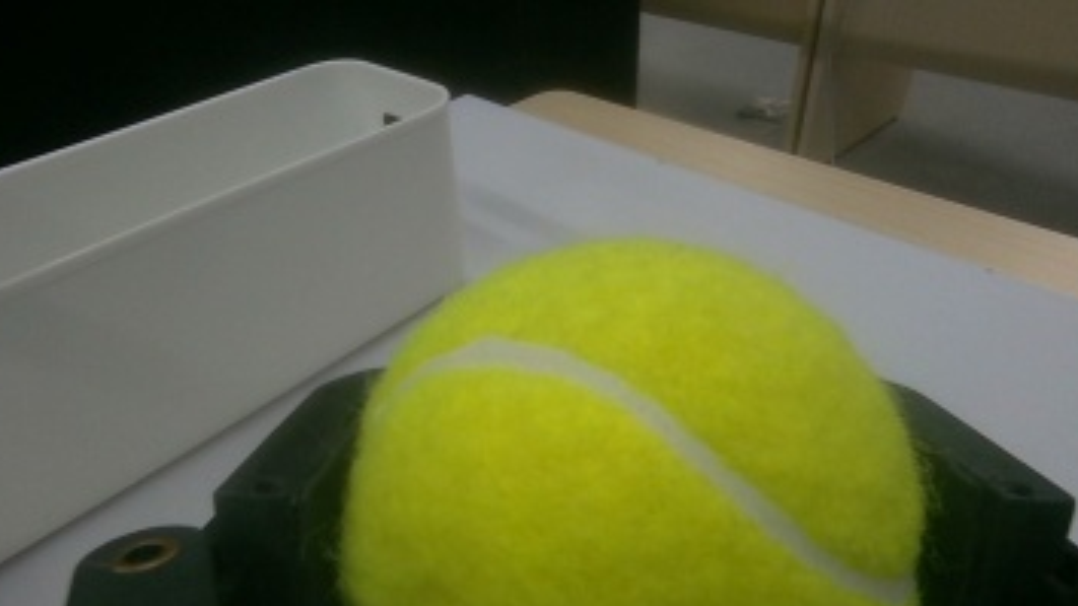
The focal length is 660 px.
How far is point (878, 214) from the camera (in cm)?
42.2
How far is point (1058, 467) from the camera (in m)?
0.238
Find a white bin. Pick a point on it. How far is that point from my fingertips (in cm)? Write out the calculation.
Where the fingertips would meet: at (602, 403), depth ≈ 11.2 cm
White bin: at (150, 272), depth ≈ 21.7 cm
Ahead = object depth - fingertip depth = 21.7 - 11.2 = 10.5 cm
Right of the fingertips ≈ -14.1 cm
Down from the fingertips ≈ -3.7 cm
Total distance = √(ahead² + right² + down²) = √(10.5² + (-14.1)² + (-3.7)²) = 18.0 cm
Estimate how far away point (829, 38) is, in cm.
152.4
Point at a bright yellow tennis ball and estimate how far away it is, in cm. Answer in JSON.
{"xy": [628, 543], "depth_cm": 4.9}
